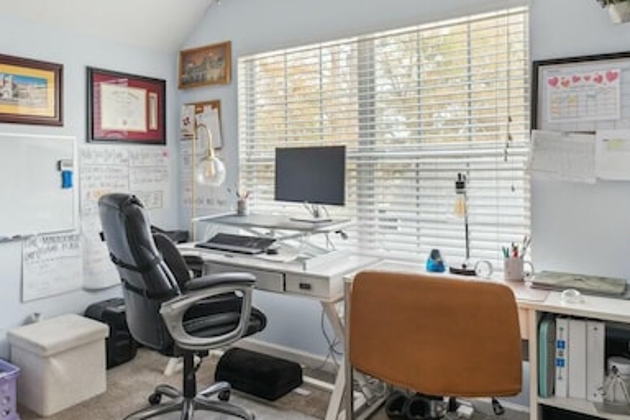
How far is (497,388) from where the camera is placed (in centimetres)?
192

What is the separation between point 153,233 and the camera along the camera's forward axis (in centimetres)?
241

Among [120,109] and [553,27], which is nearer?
[553,27]

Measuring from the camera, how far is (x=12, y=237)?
2873 mm

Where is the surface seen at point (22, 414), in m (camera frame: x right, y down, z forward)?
(-1.48, 1.03, 2.61)

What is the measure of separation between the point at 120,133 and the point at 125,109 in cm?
18

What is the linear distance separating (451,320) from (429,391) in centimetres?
28

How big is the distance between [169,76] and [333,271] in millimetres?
2150

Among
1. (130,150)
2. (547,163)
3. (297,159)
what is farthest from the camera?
(130,150)

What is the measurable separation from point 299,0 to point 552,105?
5.38 feet

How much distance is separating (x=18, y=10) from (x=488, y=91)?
260cm

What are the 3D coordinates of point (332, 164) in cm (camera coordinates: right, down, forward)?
(8, -25, 286)

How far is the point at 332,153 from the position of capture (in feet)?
9.38

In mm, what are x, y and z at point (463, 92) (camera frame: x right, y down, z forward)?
(766, -619, 2840)

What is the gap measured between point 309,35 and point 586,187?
1.77 meters

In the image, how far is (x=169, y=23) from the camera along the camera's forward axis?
3.59 metres

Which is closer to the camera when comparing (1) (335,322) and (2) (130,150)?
(1) (335,322)

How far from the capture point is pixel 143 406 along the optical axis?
2739mm

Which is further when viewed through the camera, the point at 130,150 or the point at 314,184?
the point at 130,150

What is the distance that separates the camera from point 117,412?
8.72 feet

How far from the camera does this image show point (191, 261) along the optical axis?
2864 millimetres

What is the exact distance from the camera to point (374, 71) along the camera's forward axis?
3.11m

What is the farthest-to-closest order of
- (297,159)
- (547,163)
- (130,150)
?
(130,150)
(297,159)
(547,163)
